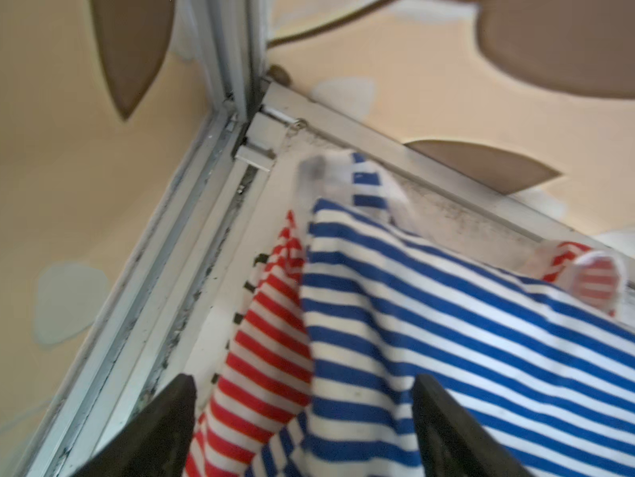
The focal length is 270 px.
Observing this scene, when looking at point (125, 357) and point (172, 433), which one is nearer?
point (172, 433)

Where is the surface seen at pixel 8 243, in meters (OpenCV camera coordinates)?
(-0.130, 0.002, 0.105)

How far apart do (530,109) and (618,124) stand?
4.3 cm

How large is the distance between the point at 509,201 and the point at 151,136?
0.917 feet

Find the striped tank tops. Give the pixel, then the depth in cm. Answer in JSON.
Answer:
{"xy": [460, 330], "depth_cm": 11.0}

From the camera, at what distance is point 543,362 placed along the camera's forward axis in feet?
0.388

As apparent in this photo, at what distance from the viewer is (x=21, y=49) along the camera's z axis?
85mm

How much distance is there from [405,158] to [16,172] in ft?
0.758

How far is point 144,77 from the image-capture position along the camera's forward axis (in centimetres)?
14.2

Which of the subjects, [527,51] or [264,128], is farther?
[264,128]

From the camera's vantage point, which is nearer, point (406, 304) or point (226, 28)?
point (406, 304)

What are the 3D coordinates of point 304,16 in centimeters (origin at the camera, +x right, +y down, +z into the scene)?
(-0.8, -12.9, 16.5)

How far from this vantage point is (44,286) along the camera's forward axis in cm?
13.0

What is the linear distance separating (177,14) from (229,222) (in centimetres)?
11.7

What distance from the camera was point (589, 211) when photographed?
0.716ft

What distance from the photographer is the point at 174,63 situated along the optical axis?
0.160 meters

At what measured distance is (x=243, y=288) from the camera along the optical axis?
14.9 cm

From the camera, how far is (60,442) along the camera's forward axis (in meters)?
0.165
